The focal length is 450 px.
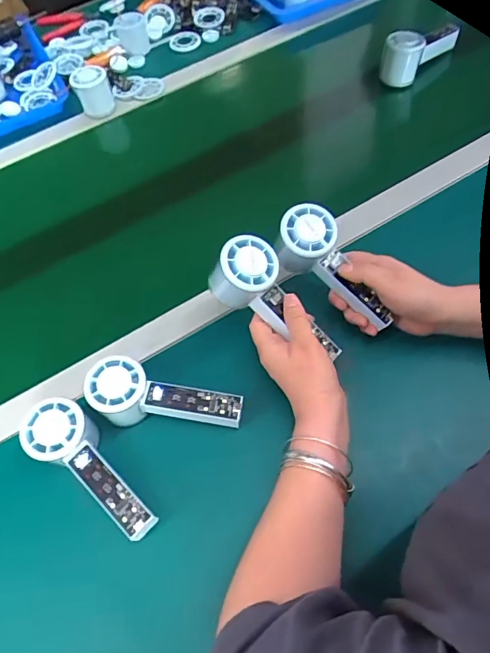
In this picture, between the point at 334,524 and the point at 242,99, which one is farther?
the point at 242,99

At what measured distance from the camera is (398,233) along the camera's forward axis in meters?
0.637

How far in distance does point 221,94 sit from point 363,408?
708 mm

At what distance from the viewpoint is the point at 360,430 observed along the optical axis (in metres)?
0.488

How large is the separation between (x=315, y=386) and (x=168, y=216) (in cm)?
42.3

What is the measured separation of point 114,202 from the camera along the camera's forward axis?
26.36 inches

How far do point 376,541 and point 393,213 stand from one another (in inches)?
15.66

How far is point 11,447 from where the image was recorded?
468mm

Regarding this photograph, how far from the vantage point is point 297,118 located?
28.08 inches

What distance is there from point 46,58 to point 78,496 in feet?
2.762

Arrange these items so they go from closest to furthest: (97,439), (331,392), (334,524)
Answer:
(334,524)
(331,392)
(97,439)

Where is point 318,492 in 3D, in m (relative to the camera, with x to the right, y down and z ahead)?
(0.061, 0.138, 0.374)

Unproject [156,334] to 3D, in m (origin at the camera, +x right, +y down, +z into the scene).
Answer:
(-0.103, 0.010, 0.524)

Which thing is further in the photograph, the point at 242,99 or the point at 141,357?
the point at 242,99

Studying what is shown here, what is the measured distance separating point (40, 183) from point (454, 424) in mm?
741

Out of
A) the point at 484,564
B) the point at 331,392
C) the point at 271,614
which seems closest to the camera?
the point at 484,564

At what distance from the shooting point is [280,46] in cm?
87.7

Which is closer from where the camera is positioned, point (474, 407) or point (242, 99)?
point (474, 407)

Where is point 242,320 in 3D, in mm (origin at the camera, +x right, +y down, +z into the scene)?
(-3, -7, 516)

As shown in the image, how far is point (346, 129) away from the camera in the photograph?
74.3cm

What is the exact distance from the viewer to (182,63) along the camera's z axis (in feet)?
2.848

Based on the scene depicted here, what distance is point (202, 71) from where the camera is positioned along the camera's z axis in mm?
850

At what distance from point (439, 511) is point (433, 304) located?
0.219m
